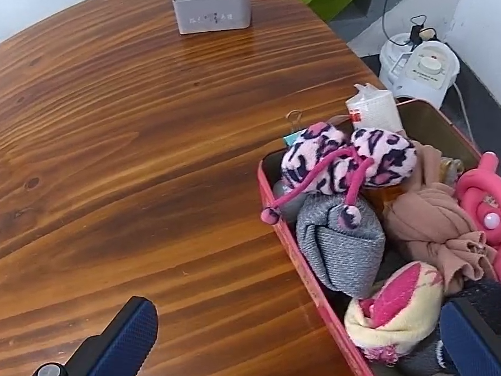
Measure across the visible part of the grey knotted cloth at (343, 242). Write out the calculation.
Actual size ~ 5.2 cm
Edge pixels: (296, 226), (382, 256)
Size in pixels = sqrt((382 - 296)**2 + (256 - 226)**2) = 91 px
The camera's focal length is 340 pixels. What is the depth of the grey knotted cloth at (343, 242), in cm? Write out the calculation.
Depth = focal length * actual size / size in pixels = 340 * 5.2 / 91 = 19.4 cm
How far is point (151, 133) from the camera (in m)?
0.35
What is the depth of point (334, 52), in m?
0.43
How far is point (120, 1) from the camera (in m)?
0.54
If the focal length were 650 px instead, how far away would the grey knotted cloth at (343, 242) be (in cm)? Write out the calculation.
Depth = focal length * actual size / size in pixels = 650 * 5.2 / 91 = 37.1 cm
